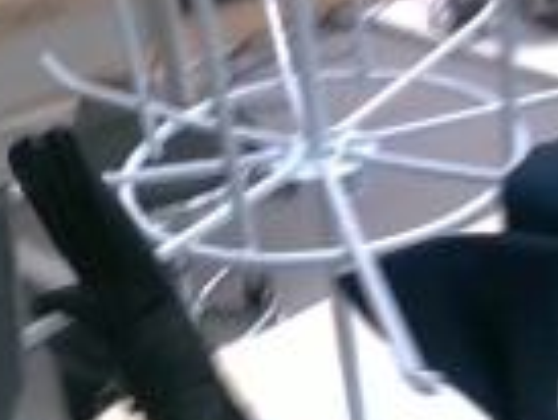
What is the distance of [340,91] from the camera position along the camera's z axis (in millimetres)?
2458

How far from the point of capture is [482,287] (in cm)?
18.2

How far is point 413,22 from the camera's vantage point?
9.181 feet

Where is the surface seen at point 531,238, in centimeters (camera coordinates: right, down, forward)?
(5.1, 0.6, 17.8)

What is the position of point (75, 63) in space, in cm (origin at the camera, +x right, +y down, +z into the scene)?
(-44.5, -32.1, 192.7)

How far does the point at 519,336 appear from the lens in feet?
0.601

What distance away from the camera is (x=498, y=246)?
7.00 inches

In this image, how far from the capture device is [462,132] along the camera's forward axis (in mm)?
2159

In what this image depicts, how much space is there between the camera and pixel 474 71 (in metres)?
2.439

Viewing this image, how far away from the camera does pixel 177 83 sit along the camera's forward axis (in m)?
2.091

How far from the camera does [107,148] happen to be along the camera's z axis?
1.334m

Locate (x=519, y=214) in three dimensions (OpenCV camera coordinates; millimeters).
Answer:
(50, 1, 184)
